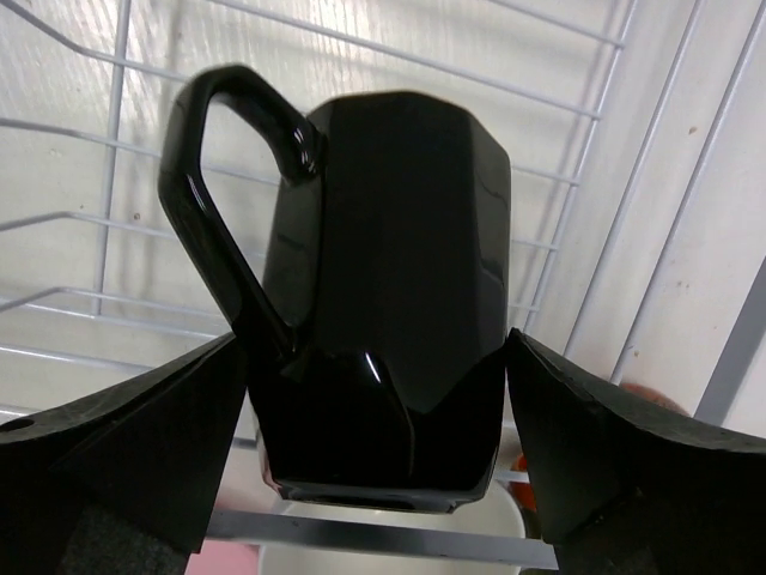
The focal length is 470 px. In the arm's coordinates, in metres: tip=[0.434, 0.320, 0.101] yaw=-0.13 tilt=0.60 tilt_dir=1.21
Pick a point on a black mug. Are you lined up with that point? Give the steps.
Black mug: at (383, 312)
Spot straight below the gripper: (375, 343)
Error right in the picture ~ -0.001 m
Error up in the picture ~ 0.020 m
Picture right, in the arm's axes = (cos(yaw), sin(yaw)) = (cos(-0.13), sin(-0.13)) = (0.992, -0.130)
Picture up, in the arm's axes = (-sin(yaw), cos(yaw)) = (0.130, 0.992)
Move = error right * picture right + error up * picture up = -0.001 * (0.992, -0.130) + 0.020 * (0.130, 0.992) = (0.002, 0.020) m
Target = tip + move = (0.434, 0.320) + (0.002, 0.020) = (0.436, 0.340) m
Distance to move = sqrt(0.002**2 + 0.020**2) = 0.02010 m
Lined up (within 0.02 m)? 0.02010 >= 0.02, so no
